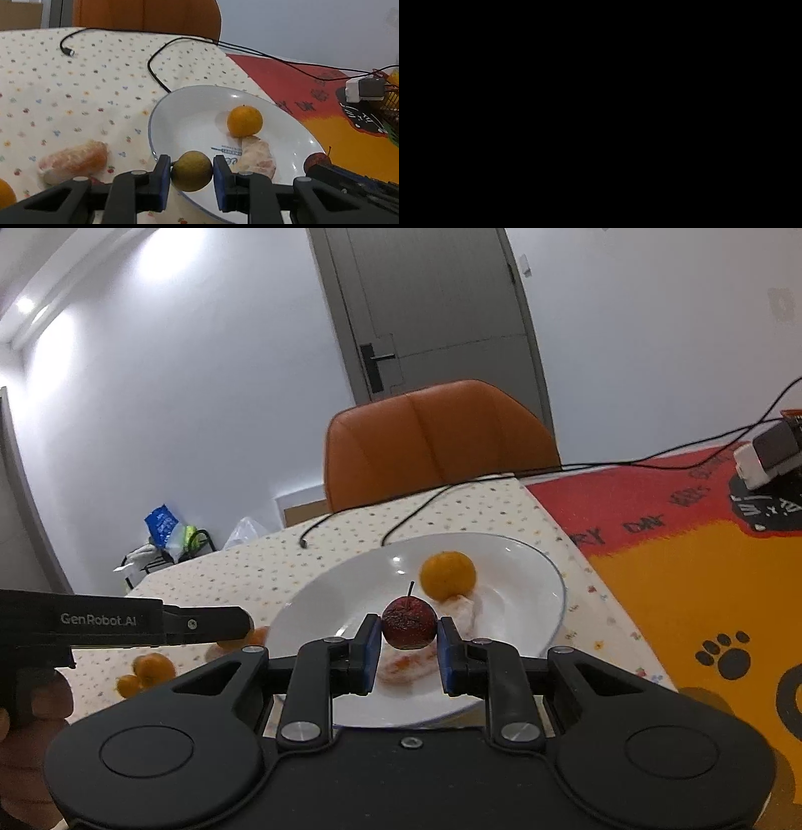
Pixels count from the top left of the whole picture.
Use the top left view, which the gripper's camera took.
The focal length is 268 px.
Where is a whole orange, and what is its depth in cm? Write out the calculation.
Pixel: (244, 121)
Opposite edges: (227, 127), (261, 115)
Apparent span = sqrt((261 - 227)^2 + (127 - 115)^2) = 36 px
Real span: about 4.4 cm
Depth = focal length * real span / apparent span = 268 * 4.4 / 36 = 32.8 cm
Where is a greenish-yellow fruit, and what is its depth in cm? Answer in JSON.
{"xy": [191, 171], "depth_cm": 13.8}
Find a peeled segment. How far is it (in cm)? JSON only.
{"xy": [257, 158], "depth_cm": 27.6}
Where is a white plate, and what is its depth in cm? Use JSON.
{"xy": [160, 107], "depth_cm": 27.8}
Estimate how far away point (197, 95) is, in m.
0.327
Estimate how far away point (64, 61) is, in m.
0.361
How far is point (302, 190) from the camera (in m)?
0.088
